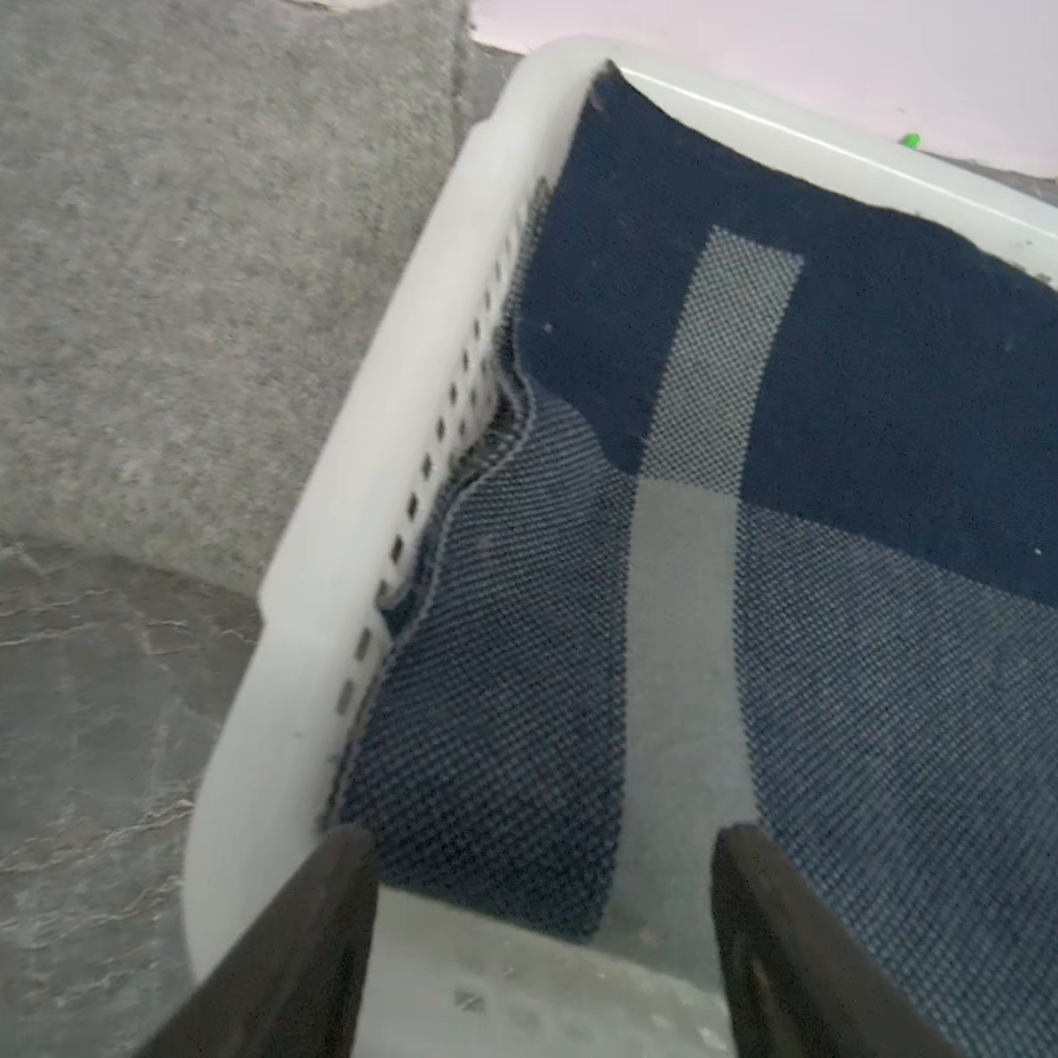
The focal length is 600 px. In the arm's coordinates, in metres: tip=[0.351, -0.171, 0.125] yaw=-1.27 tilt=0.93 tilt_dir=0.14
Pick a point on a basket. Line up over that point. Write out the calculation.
Basket: pixel (322, 593)
Spot straight below the gripper: (509, 851)
Gap right in the image ≈ -0.039 m
Gap up in the image ≈ 0.041 m
Image right, in the arm's axes = (cos(yaw), sin(yaw)) = (cos(-1.27), sin(-1.27)) = (0.296, -0.955)
Image up, in the arm's axes = (-sin(yaw), cos(yaw)) = (0.955, 0.296)
Move = gap right × image right + gap up × image up = -0.039 × (0.296, -0.955) + 0.041 × (0.955, 0.296) = (0.028, 0.049) m
New position = tip + move = (0.351, -0.171) + (0.028, 0.049) = (0.379, -0.122) m
Distance to move = √(0.028² + 0.049²) = 0.056 m
Lined up before moving (within 0.02 m)? 0.056 ≥ 0.02, so no
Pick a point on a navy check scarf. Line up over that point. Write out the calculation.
Navy check scarf: pixel (873, 696)
Spot straight below the gripper: (509, 851)
Gap right in the image ≈ 0.099 m
Gap up in the image ≈ 0.032 m
Image right, in the arm's axes = (cos(yaw), sin(yaw)) = (cos(-1.27), sin(-1.27)) = (0.296, -0.955)
Image up, in the arm's axes = (-sin(yaw), cos(yaw)) = (0.955, 0.296)
Move = gap right × image right + gap up × image up = 0.099 × (0.296, -0.955) + 0.032 × (0.955, 0.296) = (0.060, -0.085) m
New position = tip + move = (0.351, -0.171) + (0.060, -0.085) = (0.411, -0.256) m
Distance to move = √(0.060² + (-0.085)²) = 0.104 m
Lined up before moving (within 0.02 m)? 0.104 ≥ 0.02, so no
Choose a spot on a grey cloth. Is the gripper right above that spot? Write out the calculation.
Grey cloth: pixel (43, 271)
Spot straight below the gripper: (509, 851)
Gap right in the image ≈ -0.149 m
Gap up in the image ≈ 0.158 m
Image right, in the arm's axes = (cos(yaw), sin(yaw)) = (cos(-1.27), sin(-1.27)) = (0.296, -0.955)
Image up, in the arm's axes = (-sin(yaw), cos(yaw)) = (0.955, 0.296)
Move = gap right × image right + gap up × image up = -0.149 × (0.296, -0.955) + 0.158 × (0.955, 0.296) = (0.107, 0.189) m
New position = tip + move = (0.351, -0.171) + (0.107, 0.189) = (0.458, 0.018) m
Distance to move = √(0.107² + 0.189²) = 0.217 m
Lined up (within 0.02 m)? 0.217 ≥ 0.02, so no
